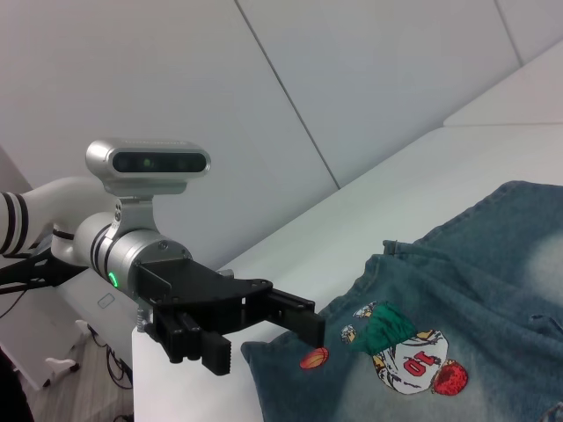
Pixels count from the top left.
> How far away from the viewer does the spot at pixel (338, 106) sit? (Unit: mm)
About 870 millimetres.
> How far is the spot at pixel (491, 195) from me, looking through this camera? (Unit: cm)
About 57.8 centimetres.
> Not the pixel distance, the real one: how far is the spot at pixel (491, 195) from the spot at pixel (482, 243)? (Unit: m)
About 0.090 metres.
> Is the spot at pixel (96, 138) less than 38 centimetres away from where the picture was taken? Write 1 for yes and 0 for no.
0
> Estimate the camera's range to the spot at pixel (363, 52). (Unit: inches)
About 33.9 inches.
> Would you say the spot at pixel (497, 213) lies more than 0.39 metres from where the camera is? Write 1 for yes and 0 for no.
1
